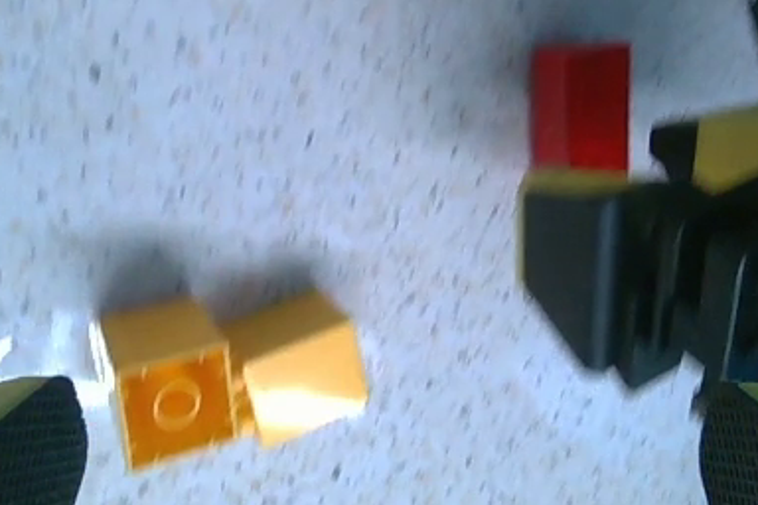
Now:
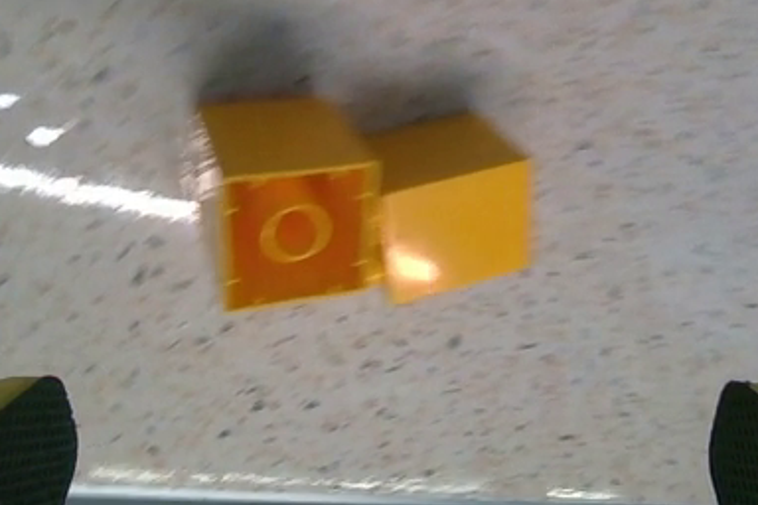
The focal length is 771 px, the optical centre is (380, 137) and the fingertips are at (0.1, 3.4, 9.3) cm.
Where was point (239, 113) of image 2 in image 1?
[129, 319]
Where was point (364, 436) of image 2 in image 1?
out of view
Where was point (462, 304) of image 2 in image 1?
[337, 439]
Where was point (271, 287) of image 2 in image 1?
[164, 448]
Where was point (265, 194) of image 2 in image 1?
[150, 379]
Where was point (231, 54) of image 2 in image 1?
[123, 274]
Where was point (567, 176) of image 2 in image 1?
[402, 324]
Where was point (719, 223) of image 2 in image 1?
[539, 340]
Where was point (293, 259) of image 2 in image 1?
[178, 425]
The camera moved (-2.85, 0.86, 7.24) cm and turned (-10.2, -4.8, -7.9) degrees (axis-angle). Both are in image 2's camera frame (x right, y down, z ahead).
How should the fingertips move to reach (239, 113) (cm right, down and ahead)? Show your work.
Same point in image 1: (129, 319)
Lens distortion: small
Corrected for the turn = (129, 319) rotated by (10.2, 4.8, 7.9) degrees = (191, 146)
Disparity in x = 191 − 239 = -48 px
Pixels from centre = 191 − 380 = -189 px
Depth = (focal length × move right − pixels from centre × move ahead) ÷ disparity = (771 × (-2.85) − (-189) × 7.24) ÷ (-48) = (-2197.35 − (-1368.36)) ÷ (-48) = -828.99 ÷ (-48) = 17.3 cm
Right of the camera = (x − centre x) × depth ÷ focal length = (239 − 380) × 17.3 ÷ 771 = -3.2 cm
Down from the camera = (y − centre y) × depth ÷ focal length = (113 − 137) × 17.3 ÷ 771 = -0.5 cm
From the fingertips = (right, down, depth) − fingertips = (-3.2, -0.5, 17.3) − (0.1, 3.4, 9.3) = (-3.3, -3.9, 8.0) cm
Between the fingers? no
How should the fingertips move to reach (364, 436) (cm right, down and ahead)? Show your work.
Same point in image 1: out of view, so can't triangulate
Estimated depth ≈ 24.3 cm
Right of the camera = (x − centre x) × depth ÷ focal length = (364 − 380) × 24.3 ÷ 771 = -0.5 cm
Down from the camera = (y − centre y) × depth ÷ focal length = (436 − 137) × 24.3 ÷ 771 = 9.4 cm
From the fingertips = (right, down, depth) − fingertips = (-0.5, 9.4, 24.3) − (0.1, 3.4, 9.3) = (-0.6, 6.0, 15.0) cm
Between the fingers? no
